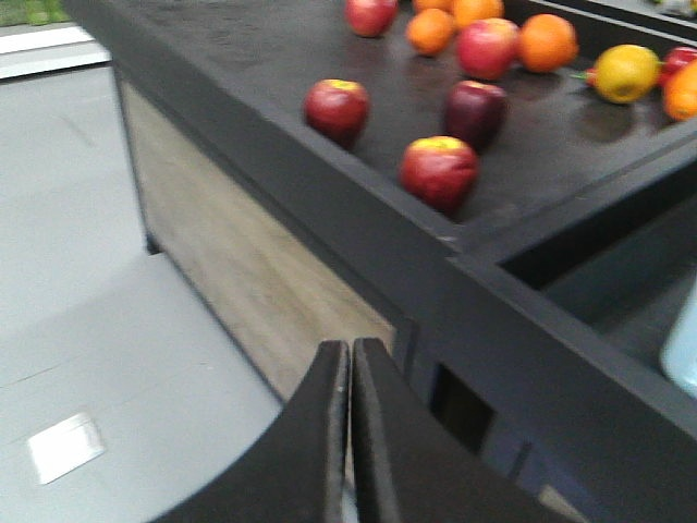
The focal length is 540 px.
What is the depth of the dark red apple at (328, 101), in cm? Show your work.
Actual size ≈ 7.8 cm
Opposite edges: (309, 89), (364, 123)
Apparent size = √((364 - 309)² + (123 - 89)²) = 65 px
Depth = focal length × actual size / apparent size = 540 × 7.8 / 65 = 64.8 cm
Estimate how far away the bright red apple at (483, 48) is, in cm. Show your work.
Actual size ≈ 10.4 cm
Opposite edges: (456, 46), (516, 51)
Apparent size = √((516 - 456)² + (51 - 46)²) = 60 px
Depth = focal length × actual size / apparent size = 540 × 10.4 / 60 = 93.6 cm
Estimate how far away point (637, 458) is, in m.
0.286
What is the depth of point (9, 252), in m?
1.591
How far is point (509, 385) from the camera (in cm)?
35.3
